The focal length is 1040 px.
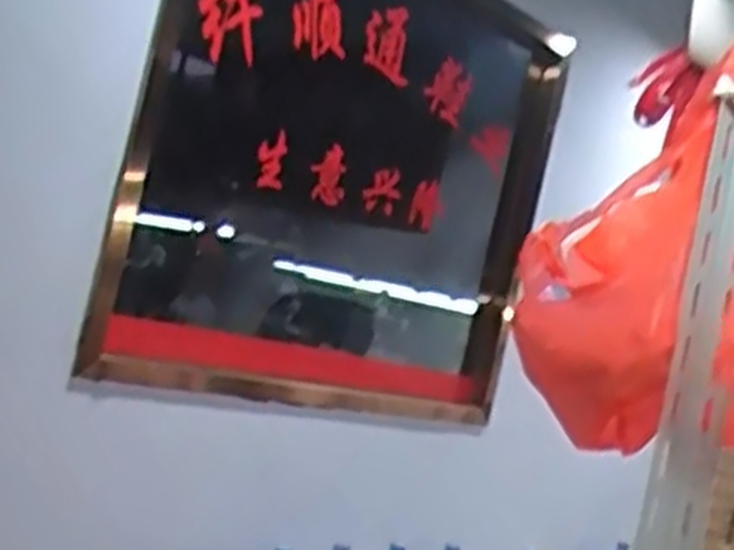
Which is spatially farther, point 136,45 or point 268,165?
point 268,165

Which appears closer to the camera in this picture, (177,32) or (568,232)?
(568,232)

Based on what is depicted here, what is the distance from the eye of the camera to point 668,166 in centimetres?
70.8

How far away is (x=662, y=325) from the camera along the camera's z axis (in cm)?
67.2

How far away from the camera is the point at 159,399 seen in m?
2.781

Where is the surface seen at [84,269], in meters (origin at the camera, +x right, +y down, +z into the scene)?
(-0.675, -0.012, 2.508)

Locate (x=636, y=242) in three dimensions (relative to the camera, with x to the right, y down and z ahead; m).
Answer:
(0.162, -0.019, 0.621)

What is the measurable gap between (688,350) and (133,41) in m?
1.886

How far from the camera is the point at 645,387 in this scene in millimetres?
697

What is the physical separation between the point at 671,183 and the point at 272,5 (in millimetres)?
2239

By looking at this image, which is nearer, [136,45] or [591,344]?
[591,344]

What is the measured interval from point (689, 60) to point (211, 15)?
2.051m

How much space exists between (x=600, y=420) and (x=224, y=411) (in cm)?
219.3

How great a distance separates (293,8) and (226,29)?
0.767ft

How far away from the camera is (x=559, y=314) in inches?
25.29

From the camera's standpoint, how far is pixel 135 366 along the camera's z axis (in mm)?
2745

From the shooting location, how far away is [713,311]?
2.365 ft

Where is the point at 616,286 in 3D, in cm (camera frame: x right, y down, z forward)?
(15.1, 0.7, 62.5)

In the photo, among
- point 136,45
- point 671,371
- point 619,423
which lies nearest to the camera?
point 671,371

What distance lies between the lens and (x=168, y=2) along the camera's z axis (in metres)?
2.570

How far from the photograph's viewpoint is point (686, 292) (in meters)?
0.703

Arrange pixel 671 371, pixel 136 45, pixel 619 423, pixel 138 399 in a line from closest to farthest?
pixel 671 371
pixel 619 423
pixel 136 45
pixel 138 399

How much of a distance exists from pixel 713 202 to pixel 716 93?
0.075m
